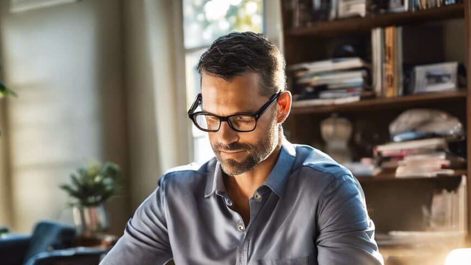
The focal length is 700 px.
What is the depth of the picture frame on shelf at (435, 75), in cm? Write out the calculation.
Endpoints: (412, 80), (458, 78)
True span: about 22.8 cm
Apparent span = sqrt((458 - 412)^2 + (80 - 78)^2) = 46 px
Depth = focal length * true span / apparent span = 700 * 22.8 / 46 = 347.0 cm
